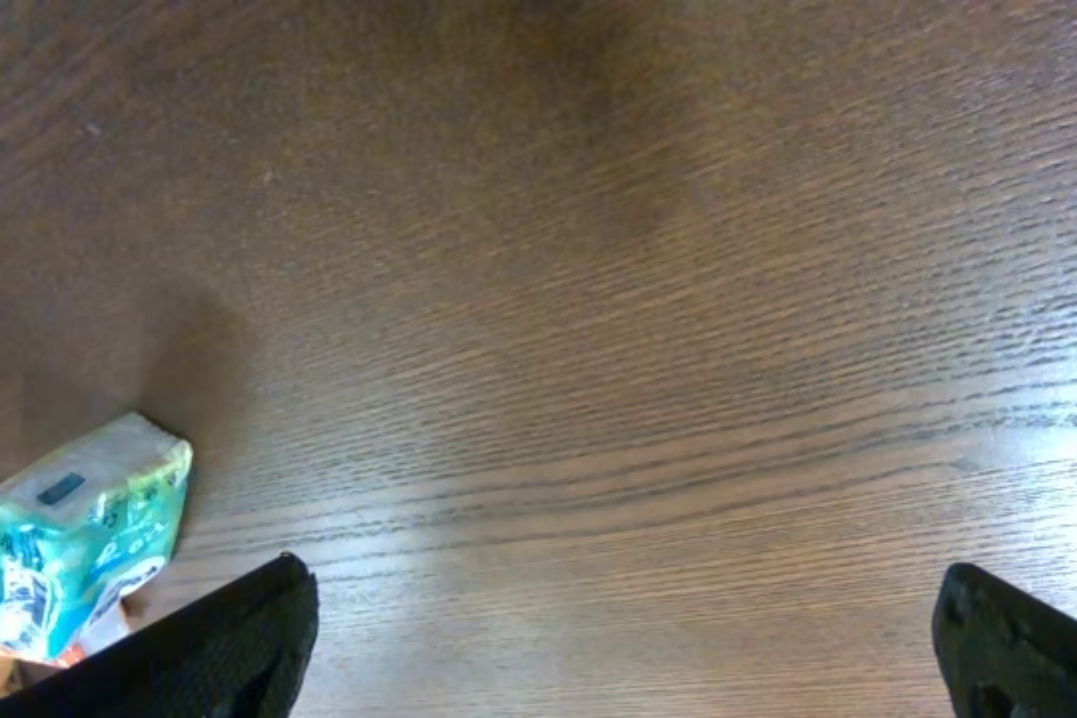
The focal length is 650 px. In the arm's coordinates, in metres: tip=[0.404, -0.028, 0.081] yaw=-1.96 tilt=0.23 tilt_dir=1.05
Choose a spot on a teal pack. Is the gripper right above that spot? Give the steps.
Teal pack: pixel (84, 511)
Going straight down, the gripper lands at: (698, 362)
Gap right in the picture ≈ -0.185 m
Gap up in the picture ≈ -0.054 m
Picture right, in the arm's axes = (cos(yaw), sin(yaw)) = (cos(-1.96), sin(-1.96)) = (-0.379, -0.925)
Picture up, in the arm's axes = (-sin(yaw), cos(yaw)) = (0.925, -0.379)
Move = gap right × picture right + gap up × picture up = -0.185 × (-0.379, -0.925) + (-0.054) × (0.925, -0.379) = (0.020, 0.192) m
New position = tip + move = (0.404, -0.028) + (0.020, 0.192) = (0.424, 0.164) m
Length of the move = √(0.020² + 0.192²) = 0.193 m
Lined up (within 0.02 m)? 0.193 ≥ 0.02, so no
